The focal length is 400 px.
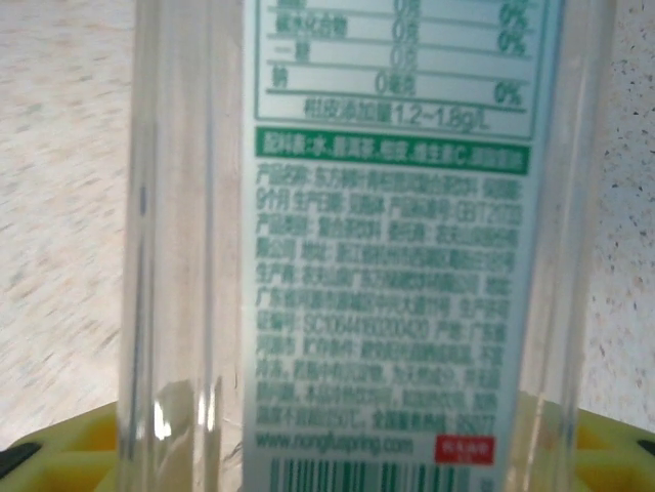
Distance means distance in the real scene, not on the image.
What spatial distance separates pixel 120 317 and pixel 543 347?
7.96 inches

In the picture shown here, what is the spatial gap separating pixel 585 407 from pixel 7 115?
31.4cm

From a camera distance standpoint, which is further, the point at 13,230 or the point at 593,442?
the point at 13,230

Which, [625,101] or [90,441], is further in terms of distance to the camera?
[625,101]

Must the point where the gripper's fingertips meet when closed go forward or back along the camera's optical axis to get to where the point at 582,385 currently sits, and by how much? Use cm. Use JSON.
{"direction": "forward", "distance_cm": 9.3}

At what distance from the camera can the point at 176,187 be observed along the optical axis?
181mm

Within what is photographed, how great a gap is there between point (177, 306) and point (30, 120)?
122 mm

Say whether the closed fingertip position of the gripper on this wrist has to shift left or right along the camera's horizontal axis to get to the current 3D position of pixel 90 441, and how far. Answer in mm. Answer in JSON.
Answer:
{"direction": "left", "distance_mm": 40}

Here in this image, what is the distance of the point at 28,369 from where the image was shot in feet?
0.62

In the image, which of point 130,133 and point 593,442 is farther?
point 130,133

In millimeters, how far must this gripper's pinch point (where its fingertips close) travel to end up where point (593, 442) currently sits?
51

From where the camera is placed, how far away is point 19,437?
0.620 ft

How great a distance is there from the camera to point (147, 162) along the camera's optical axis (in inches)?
7.44

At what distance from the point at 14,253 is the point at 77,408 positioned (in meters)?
0.08

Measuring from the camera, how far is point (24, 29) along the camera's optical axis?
7.89 inches

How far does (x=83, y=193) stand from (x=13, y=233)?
0.04 metres

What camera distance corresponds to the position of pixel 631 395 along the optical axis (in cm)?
18.5

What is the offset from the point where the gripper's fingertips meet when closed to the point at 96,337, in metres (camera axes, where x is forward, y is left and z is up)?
(0.098, 0.113, -0.007)

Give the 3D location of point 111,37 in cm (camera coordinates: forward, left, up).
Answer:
(20.0, 11.0, 10.7)

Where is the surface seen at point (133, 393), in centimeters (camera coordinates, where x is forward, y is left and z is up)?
(18.8, 9.3, -6.8)

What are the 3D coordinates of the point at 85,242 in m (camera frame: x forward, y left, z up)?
(0.194, 0.119, 0.004)

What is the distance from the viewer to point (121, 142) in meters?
0.20

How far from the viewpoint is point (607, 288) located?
188mm

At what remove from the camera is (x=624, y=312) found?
0.19 m
